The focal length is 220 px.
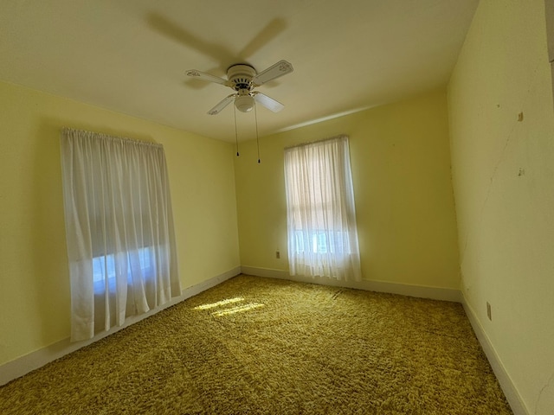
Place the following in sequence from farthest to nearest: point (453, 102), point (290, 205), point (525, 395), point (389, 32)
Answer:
1. point (290, 205)
2. point (453, 102)
3. point (389, 32)
4. point (525, 395)

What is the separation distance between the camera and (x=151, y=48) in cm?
148

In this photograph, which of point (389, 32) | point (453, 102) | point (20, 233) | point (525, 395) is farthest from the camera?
point (453, 102)

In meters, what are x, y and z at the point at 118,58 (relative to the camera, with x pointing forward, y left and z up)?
(1.55, 1.14, 1.07)

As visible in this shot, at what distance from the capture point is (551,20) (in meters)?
0.75

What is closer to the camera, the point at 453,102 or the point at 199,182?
the point at 453,102

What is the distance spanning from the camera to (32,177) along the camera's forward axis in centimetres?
187

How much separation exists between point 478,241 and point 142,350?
9.95 ft

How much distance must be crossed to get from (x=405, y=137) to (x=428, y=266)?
1578mm

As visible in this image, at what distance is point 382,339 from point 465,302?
1.06m

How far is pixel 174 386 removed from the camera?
5.12ft

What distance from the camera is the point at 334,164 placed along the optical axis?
9.77ft

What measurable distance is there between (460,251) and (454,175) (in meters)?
0.82

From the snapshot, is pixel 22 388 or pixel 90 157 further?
pixel 90 157

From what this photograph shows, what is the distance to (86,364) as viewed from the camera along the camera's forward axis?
1.85 m

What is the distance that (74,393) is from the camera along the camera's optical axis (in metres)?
1.55

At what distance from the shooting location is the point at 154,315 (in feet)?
8.67

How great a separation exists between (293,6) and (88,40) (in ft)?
4.27

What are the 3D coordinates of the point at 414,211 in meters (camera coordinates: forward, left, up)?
(2.62, -1.66, -0.05)

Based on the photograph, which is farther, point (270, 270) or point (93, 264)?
point (270, 270)

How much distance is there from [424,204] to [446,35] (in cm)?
166

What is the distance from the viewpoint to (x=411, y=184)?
8.58 feet

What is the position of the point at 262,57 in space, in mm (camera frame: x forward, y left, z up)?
(1644, 109, 1141)
